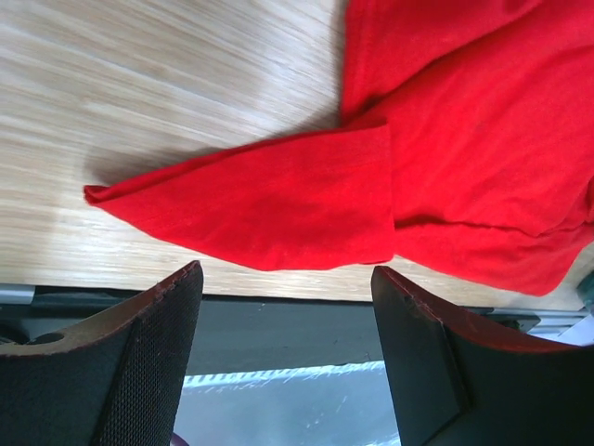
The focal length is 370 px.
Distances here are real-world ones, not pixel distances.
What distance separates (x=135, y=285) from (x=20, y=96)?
129mm

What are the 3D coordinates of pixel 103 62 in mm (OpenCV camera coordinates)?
(-77, -64, 143)

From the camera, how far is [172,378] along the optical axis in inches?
4.30

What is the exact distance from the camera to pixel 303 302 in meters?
0.317

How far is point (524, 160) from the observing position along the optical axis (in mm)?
281

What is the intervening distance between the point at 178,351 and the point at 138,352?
32mm

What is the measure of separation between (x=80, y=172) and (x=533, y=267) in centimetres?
44.0

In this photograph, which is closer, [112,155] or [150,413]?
[150,413]

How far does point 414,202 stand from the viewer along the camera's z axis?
260mm

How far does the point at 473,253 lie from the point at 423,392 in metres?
0.291

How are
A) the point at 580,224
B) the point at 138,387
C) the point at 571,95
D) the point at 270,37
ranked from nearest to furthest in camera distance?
the point at 138,387 < the point at 270,37 < the point at 571,95 < the point at 580,224

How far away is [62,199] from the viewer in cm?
17.6

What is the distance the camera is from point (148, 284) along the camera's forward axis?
0.238 m

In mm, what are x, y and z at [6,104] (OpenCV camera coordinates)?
(-115, -47, 142)

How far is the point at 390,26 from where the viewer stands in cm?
15.7

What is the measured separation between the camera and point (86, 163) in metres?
0.169

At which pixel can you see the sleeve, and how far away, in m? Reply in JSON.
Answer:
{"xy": [278, 204], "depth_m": 0.204}
